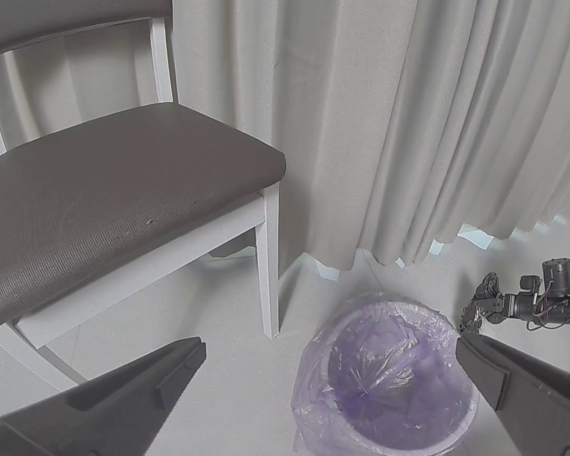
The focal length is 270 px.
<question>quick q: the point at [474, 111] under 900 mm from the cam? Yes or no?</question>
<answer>yes</answer>
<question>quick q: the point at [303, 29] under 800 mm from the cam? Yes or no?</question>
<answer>yes</answer>
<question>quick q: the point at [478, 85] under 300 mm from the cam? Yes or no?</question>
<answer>no</answer>
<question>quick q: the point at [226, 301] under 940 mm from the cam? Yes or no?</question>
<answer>yes</answer>
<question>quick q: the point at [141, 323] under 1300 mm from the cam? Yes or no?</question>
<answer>yes</answer>
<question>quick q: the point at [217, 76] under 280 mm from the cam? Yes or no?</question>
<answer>no</answer>
